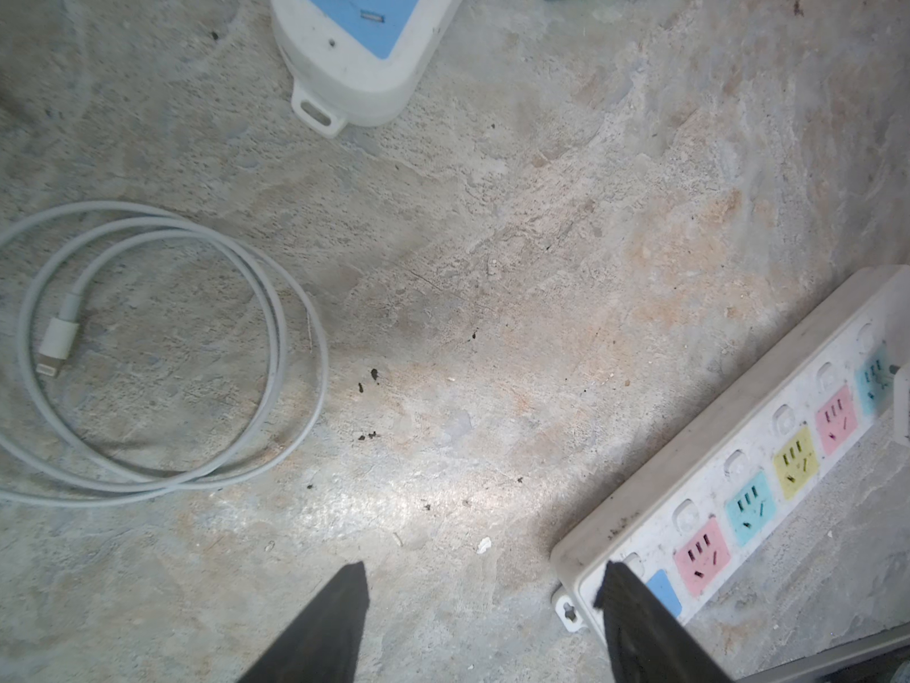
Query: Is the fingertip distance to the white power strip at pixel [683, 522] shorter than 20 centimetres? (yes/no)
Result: Yes.
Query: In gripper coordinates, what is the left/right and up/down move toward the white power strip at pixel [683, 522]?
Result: Right: 10.8 centimetres, down: 8.3 centimetres.
